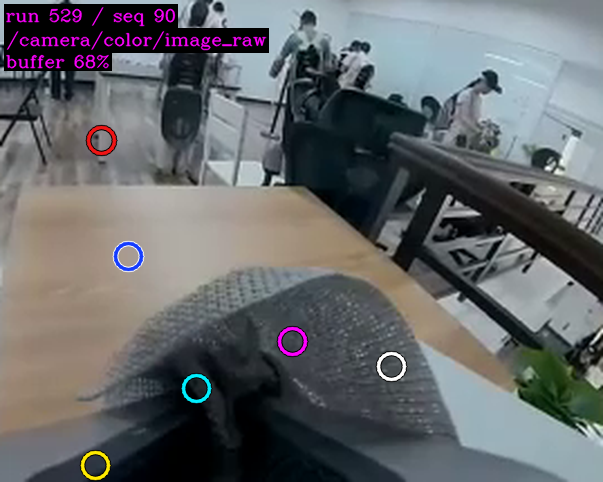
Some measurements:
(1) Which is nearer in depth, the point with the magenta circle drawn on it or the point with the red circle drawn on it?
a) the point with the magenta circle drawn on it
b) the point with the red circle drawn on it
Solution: a
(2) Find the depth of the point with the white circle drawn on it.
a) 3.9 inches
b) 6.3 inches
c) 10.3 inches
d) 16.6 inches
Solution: a
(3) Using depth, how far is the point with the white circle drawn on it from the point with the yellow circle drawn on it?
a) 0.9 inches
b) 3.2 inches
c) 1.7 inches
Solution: b
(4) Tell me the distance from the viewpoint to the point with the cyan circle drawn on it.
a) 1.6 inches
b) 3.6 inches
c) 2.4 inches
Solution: b
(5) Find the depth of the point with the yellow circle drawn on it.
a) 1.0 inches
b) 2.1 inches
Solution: b
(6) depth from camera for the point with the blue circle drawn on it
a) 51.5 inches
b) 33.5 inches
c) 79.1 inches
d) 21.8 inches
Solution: d
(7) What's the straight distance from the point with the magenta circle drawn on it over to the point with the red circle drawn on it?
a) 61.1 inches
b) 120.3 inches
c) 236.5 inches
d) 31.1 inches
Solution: b
